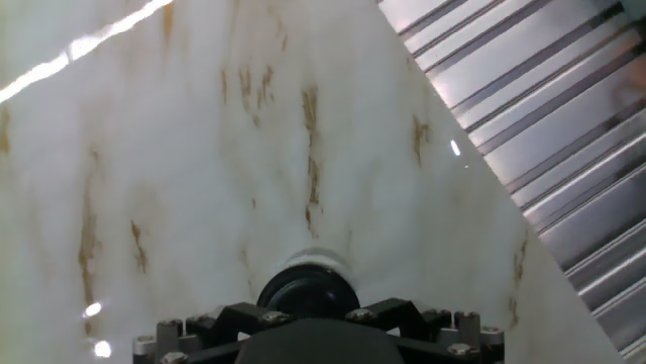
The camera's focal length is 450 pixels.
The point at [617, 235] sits 0.383 m from the camera.
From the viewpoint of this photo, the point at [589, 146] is 0.389 m away.
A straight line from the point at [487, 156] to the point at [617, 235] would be 0.126 m long.
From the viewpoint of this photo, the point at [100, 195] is 0.390 m away.
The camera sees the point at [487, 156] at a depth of 0.389 m.
